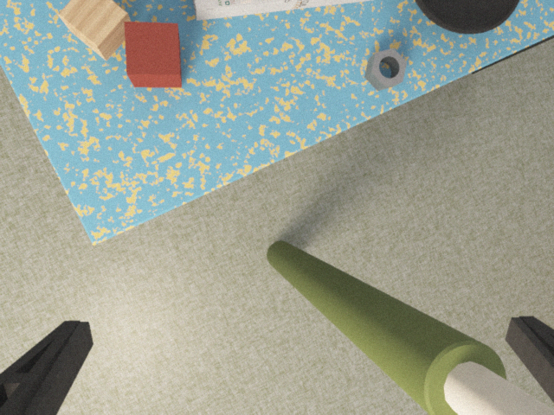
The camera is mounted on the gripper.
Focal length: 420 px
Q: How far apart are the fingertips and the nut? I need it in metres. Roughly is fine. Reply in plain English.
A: Looks like 0.36 m.
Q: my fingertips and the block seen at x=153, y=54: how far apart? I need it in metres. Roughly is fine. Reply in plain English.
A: Estimated at 0.29 m.
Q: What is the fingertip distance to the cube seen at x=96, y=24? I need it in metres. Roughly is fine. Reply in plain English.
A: Close to 0.32 m.
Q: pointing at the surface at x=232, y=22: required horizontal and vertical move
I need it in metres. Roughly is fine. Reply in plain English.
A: I'd say 0.04 m to the left and 0.07 m up.
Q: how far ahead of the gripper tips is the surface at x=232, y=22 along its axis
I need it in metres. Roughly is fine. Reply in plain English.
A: Around 0.34 m forward.
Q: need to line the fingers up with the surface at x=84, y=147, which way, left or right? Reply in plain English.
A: That's left.
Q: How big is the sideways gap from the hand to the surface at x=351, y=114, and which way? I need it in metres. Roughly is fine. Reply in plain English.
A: That's 0.08 m to the right.
